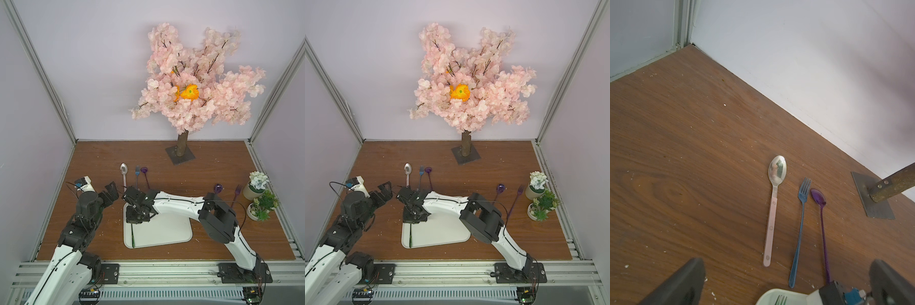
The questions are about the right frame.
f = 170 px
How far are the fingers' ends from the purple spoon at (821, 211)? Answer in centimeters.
33.3
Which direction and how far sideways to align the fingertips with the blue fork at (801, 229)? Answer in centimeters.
right by 3.3
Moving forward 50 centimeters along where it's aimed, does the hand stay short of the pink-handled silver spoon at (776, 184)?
no
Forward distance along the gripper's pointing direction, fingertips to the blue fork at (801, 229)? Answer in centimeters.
20.2
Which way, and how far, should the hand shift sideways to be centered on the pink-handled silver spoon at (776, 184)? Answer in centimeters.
left by 1.9
